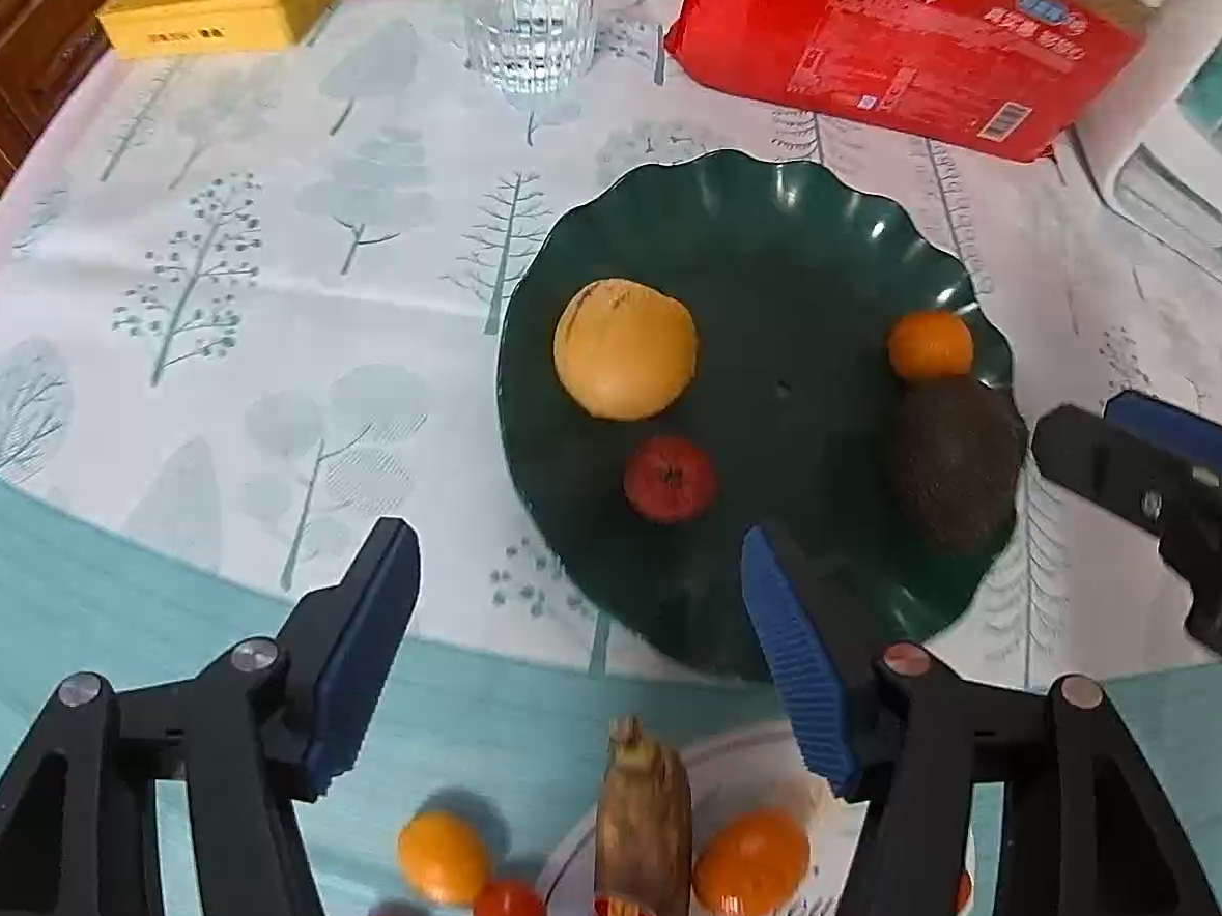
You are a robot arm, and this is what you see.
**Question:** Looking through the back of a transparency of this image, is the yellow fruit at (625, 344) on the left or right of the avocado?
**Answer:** right

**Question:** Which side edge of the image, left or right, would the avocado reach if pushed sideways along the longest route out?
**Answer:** left

